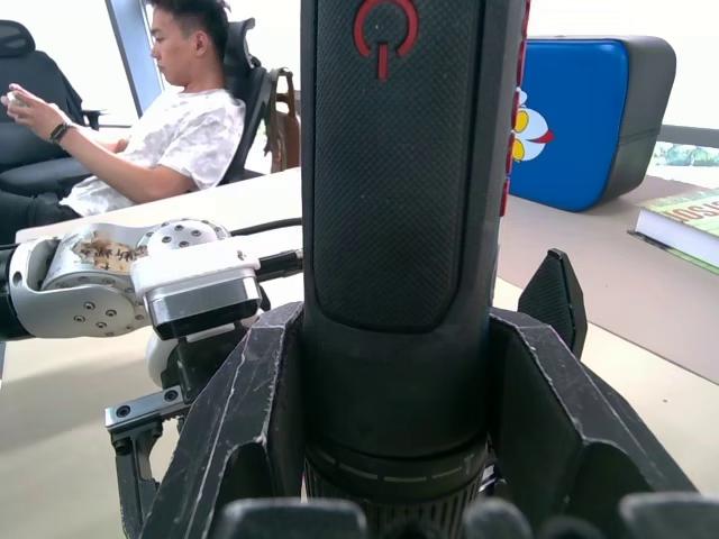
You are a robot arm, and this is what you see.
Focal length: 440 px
distance camera to the surface at 353,270 (centimetres) = 6.8
spatial distance the surface at 353,270 to the surface at 55,291 (centimetres) = 23.1
the surface at 363,343 camera depth (centimetres) = 7.2
measured distance the surface at 363,343 to the surface at 613,321 (centimetres) = 33.9
the surface at 318,80 / the surface at 672,370 distance (centimetres) = 32.9
camera range to the surface at 55,291 (centimetres) = 23.1
depth excess of the surface at 672,370 over the surface at 338,71 (centimetres) = 23.2
the surface at 613,321 distance from viewpoint (centimetres) = 34.5
